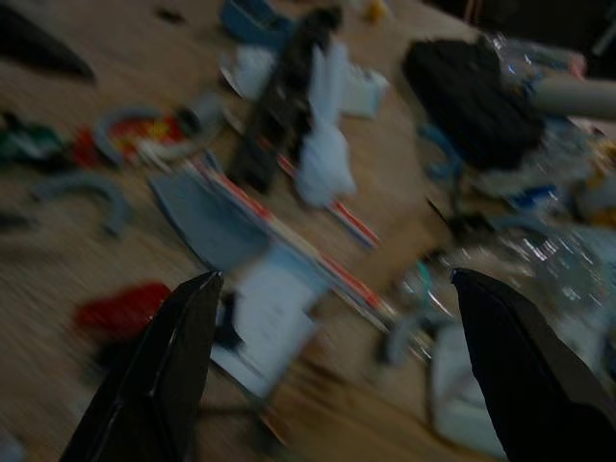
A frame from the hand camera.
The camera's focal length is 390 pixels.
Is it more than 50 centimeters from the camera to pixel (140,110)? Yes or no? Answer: no
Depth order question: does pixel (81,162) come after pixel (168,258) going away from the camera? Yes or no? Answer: yes
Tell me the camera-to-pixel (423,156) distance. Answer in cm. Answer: It's roughly 33.5 centimeters from the lens.
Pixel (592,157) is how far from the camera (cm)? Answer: I'd estimate 28.3 centimeters.
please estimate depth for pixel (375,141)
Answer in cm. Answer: 33.6 centimeters from the camera.
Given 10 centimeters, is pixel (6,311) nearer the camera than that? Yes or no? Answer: no
